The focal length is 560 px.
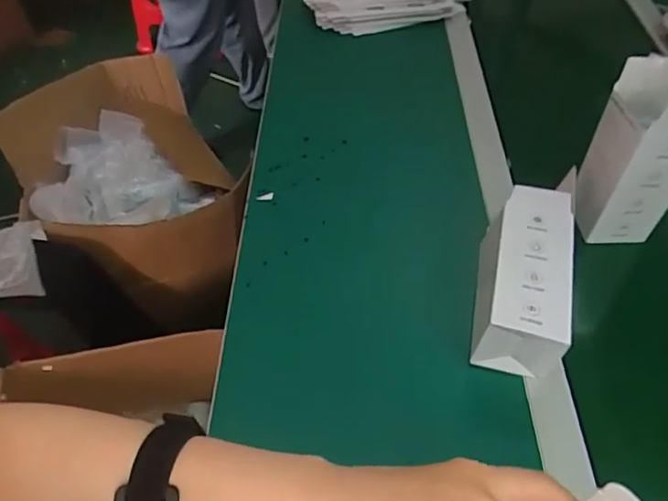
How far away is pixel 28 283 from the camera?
0.83 metres

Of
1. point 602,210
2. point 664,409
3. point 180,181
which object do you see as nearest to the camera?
point 602,210

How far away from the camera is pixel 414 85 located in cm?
105.3

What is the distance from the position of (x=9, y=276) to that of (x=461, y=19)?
87.0 cm

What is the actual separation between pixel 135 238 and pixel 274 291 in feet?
1.64

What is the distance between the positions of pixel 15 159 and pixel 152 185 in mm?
317

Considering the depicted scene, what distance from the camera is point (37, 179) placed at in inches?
50.31

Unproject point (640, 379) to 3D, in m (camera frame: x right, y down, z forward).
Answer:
(0.541, 0.229, 0.982)

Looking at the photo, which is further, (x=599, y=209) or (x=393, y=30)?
(x=393, y=30)

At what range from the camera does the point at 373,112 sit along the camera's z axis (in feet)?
3.47

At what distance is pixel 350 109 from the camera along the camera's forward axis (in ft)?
3.51

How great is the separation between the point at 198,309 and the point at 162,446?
2.916 ft

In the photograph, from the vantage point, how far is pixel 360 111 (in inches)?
41.73

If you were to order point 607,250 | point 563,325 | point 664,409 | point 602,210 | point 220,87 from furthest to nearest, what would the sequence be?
point 220,87, point 664,409, point 607,250, point 602,210, point 563,325

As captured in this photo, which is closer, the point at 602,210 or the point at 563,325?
the point at 563,325

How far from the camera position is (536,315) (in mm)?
503

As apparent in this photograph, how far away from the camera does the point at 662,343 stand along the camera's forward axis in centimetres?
96.6

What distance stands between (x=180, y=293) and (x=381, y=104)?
55.5 cm

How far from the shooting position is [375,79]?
104.5 centimetres

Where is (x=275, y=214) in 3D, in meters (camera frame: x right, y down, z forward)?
(-0.072, -0.045, 0.690)

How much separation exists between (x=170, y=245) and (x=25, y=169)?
1.515 ft

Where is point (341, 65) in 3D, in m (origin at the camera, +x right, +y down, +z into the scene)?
(0.015, -0.347, 1.043)

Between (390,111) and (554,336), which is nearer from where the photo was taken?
(554,336)
